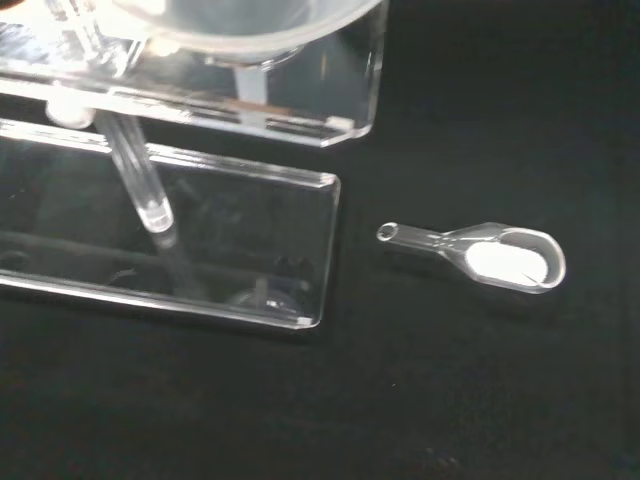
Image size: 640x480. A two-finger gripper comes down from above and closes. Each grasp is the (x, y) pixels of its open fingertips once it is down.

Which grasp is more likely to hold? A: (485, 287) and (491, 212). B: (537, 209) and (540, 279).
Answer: A

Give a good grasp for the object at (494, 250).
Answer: [[486, 282], [505, 216]]

